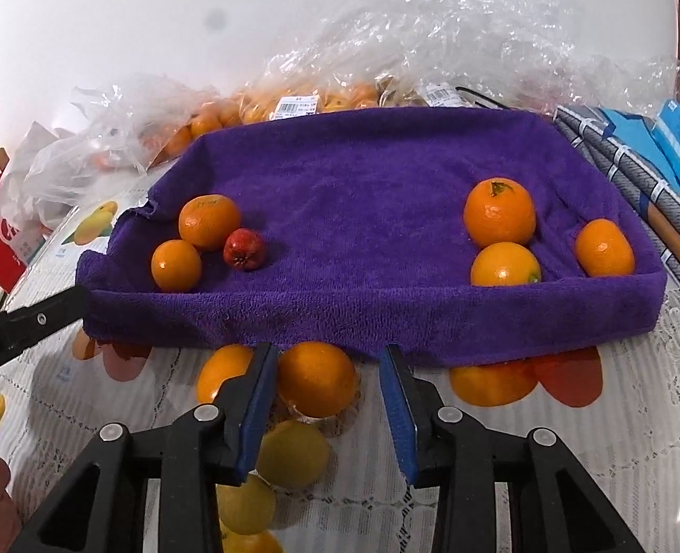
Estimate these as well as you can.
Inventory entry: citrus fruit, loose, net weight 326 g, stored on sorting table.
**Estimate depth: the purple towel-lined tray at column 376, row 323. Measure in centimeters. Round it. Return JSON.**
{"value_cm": 13}

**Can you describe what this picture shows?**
A robot gripper reaches over a table with a fruit-print cloth, facing a purple towel-covered tray that holds several orange fruits and a small red one, with plastic bags of more orange fruit behind it.

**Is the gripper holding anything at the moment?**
No, its jaws are open and not gripping anything.

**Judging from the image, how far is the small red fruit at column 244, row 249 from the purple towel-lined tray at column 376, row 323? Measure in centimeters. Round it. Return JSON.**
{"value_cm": 9}

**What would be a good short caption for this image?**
Robot gripper beside a purple tray of fruit

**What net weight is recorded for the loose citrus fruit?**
326 g

